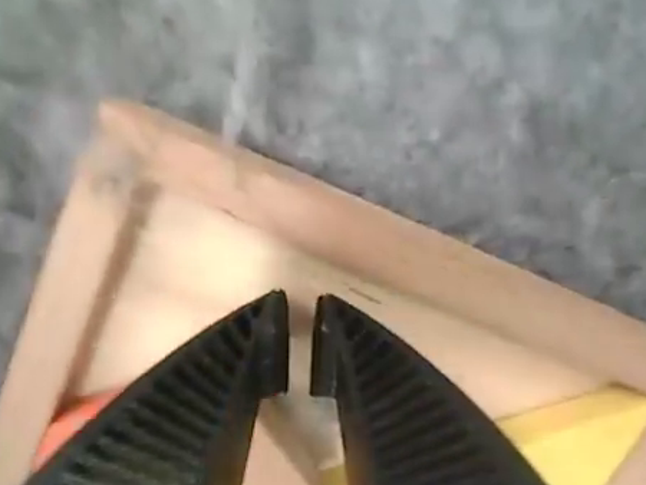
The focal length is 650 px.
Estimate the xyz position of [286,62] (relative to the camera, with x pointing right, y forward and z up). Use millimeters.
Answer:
(-6, 108, 30)

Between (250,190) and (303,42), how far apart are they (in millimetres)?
26

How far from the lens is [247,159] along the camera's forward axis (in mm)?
111

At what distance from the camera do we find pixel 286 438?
128mm

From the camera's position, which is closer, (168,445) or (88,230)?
(168,445)

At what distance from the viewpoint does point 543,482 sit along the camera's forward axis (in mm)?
84

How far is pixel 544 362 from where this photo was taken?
122 mm

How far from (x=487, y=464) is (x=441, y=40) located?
66 millimetres

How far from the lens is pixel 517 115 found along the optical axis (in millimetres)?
110

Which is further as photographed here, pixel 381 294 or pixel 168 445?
pixel 381 294

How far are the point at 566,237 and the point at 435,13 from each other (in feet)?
0.152

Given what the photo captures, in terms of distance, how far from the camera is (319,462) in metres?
0.134

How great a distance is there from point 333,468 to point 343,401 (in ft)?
0.106

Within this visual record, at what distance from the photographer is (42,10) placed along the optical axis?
10.7 centimetres

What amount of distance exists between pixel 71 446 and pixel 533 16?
0.095m

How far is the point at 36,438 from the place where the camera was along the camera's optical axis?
12.9 centimetres

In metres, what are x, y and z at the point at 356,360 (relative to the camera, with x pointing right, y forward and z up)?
(0.006, 0.110, -0.020)

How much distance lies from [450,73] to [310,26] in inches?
0.97

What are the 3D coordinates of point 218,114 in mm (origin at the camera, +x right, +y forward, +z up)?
(-18, 111, 22)

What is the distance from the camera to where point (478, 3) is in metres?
0.104
